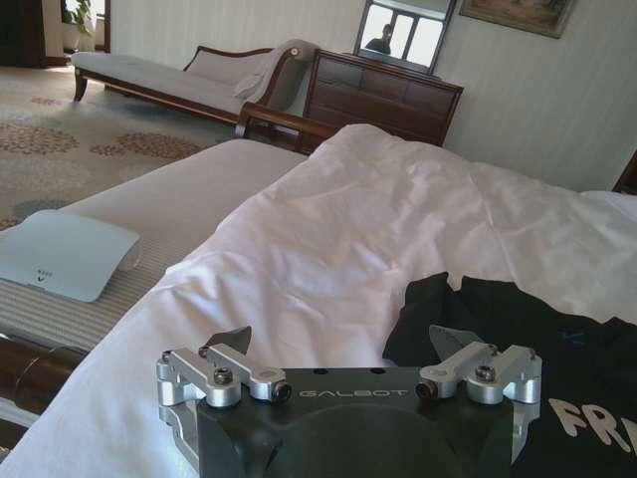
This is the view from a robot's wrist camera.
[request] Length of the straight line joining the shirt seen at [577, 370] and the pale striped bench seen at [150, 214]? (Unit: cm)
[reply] Going straight from the shirt seen at [577, 370] to the pale striped bench seen at [150, 214] covers 87.4 centimeters.
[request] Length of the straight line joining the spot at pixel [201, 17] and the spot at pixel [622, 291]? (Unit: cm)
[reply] Going straight from the spot at pixel [201, 17] to the spot at pixel [622, 291] covers 384.3 centimeters.
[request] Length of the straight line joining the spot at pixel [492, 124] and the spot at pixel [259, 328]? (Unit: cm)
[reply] Going straight from the spot at pixel [492, 124] to the spot at pixel [259, 328] covers 351.8 centimeters.
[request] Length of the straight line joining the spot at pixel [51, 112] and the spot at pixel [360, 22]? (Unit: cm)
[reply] Going straight from the spot at pixel [51, 112] to the spot at pixel [360, 22] covers 249.9 centimeters.
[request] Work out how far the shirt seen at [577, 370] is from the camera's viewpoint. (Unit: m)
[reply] Looking through the camera, the shirt seen at [577, 370] is about 0.475 meters away.
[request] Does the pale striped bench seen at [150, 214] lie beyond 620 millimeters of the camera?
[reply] yes
